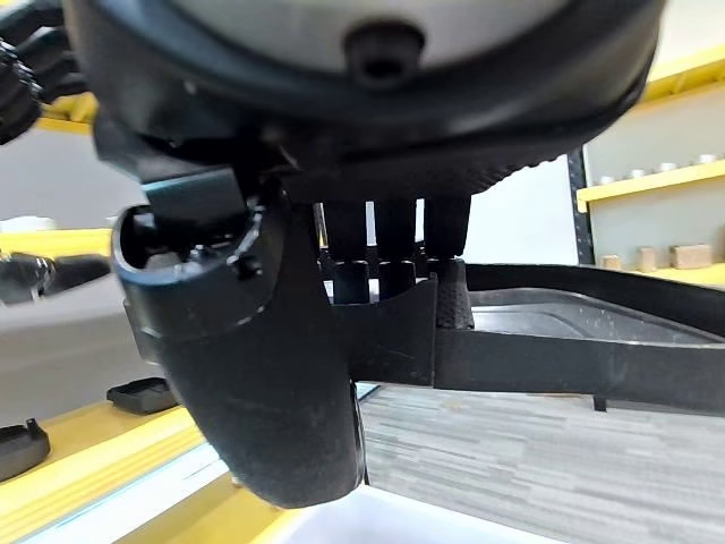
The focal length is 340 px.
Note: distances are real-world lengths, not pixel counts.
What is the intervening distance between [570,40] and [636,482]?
144.2 cm

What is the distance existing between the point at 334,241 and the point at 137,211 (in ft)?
0.215

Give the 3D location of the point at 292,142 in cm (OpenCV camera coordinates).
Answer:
(-1.1, -2.2, 5.2)

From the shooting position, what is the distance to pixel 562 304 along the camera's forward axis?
0.577ft

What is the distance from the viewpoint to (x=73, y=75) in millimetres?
207

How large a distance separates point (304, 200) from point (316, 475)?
6.1 cm

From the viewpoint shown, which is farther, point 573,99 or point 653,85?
point 653,85

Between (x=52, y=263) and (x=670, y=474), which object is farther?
(x=670, y=474)

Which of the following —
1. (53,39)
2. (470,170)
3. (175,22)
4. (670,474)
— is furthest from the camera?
(670,474)

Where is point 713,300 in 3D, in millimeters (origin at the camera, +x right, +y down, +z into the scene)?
(152, 8, 144)

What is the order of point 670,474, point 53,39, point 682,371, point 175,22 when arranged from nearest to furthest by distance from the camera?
point 175,22
point 682,371
point 53,39
point 670,474

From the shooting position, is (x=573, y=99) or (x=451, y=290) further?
(x=451, y=290)

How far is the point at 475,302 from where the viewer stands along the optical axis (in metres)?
0.185

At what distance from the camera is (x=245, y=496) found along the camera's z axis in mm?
1035

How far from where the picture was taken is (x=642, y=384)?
0.087 m

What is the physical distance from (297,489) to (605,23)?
0.325 feet

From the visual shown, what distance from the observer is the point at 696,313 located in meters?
0.148

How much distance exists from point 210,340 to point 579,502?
4.378 feet

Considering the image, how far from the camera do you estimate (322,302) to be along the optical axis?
2.68 inches

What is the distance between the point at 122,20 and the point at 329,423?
74 mm

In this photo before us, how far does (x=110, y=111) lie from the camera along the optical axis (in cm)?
5.1

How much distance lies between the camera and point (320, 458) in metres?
0.076

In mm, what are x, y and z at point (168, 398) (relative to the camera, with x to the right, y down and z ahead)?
(-428, 260, 753)
